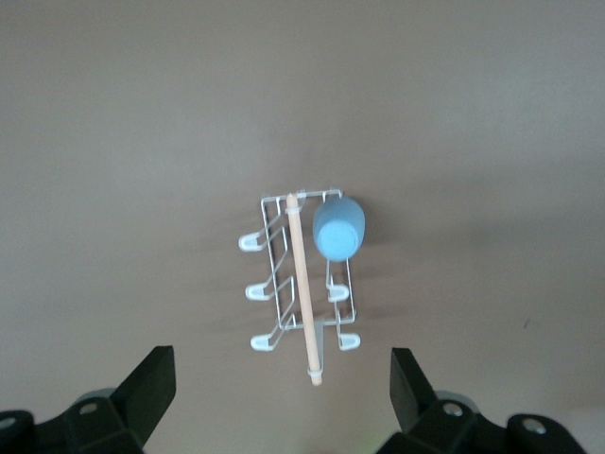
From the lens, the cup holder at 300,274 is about 455 millimetres away.
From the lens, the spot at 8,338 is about 688 millimetres away.
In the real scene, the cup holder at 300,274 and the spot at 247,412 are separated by 389 millimetres, point to point.
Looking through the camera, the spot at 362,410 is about 678 millimetres away.
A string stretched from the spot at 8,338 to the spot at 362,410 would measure 680 millimetres.
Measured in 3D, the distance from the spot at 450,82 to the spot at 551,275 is 364 millimetres.
